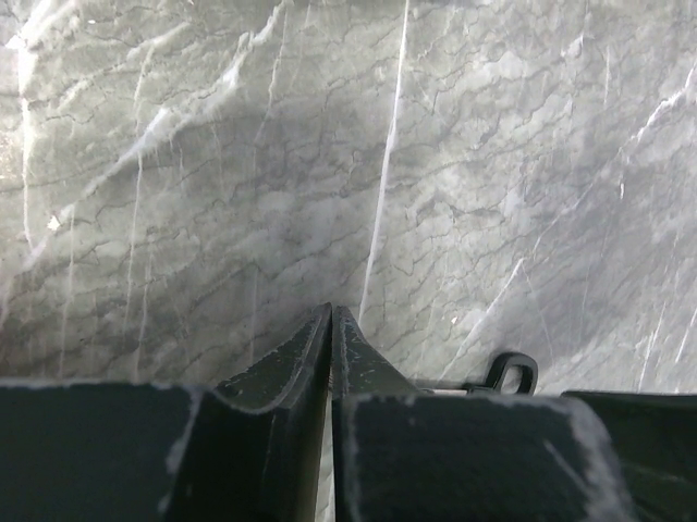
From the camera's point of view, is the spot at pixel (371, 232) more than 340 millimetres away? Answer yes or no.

no

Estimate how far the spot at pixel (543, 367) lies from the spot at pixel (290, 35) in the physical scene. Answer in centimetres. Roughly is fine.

Looks like 20 centimetres.

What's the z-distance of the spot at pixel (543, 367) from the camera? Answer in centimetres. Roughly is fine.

Roughly 22 centimetres.

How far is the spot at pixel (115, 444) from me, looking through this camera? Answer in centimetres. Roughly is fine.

Depth: 3 centimetres.

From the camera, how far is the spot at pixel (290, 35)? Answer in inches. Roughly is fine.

The camera is 5 inches from the spot at pixel (290, 35).

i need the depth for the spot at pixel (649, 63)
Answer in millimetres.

About 223 millimetres.

